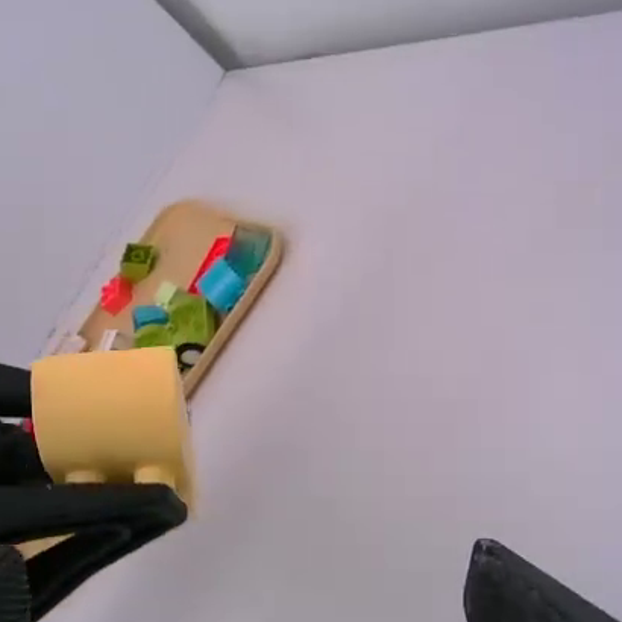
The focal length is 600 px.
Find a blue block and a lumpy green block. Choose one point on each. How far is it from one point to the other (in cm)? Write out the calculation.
Blue block: pixel (223, 285), depth ≈ 48.8 cm
Lumpy green block: pixel (138, 260), depth ≈ 65.6 cm
Difference in the image plane ≈ 10.9 cm
Depth difference = 65.6 − 48.8 = 16.8 cm
Straight-line distance = √(difference in the image plane² + depth difference²) = √(10.9² + 16.8²) = 20.0 cm
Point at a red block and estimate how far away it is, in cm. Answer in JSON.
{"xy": [119, 290], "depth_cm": 65.9}
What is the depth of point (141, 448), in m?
0.130
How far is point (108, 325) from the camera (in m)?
0.667
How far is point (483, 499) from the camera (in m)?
0.276
